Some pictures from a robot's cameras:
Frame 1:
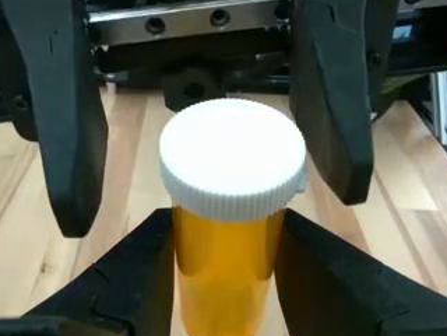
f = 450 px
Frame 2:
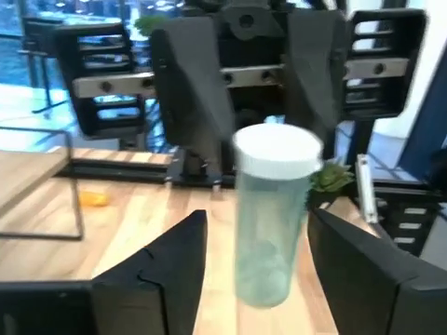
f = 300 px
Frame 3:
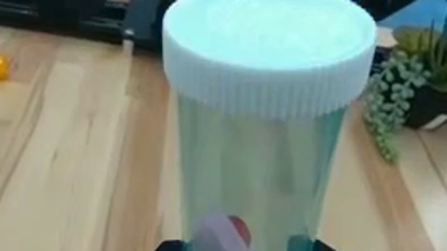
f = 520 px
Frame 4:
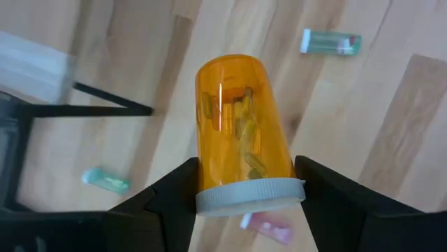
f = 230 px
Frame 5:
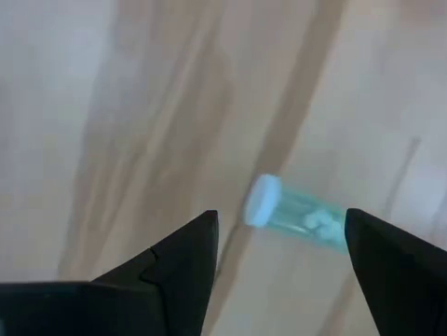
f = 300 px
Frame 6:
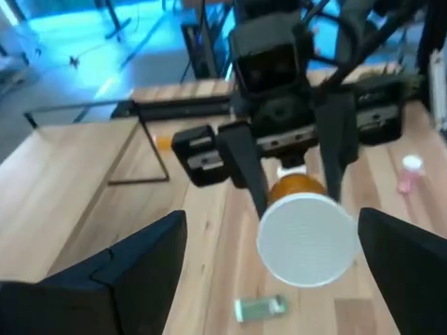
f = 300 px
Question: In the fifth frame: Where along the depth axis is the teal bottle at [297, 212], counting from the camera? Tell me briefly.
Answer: Depth: 15.9 cm.

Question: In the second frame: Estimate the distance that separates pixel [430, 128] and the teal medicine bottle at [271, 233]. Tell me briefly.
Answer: Estimated: 343.3 cm.

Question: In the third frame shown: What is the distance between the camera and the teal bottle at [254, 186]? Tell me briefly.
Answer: Somewhere near 6.5 cm.

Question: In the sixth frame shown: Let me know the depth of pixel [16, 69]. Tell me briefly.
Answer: Somewhere near 367.1 cm.

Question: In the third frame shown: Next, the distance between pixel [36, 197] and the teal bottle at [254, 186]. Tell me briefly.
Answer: About 33.9 cm apart.

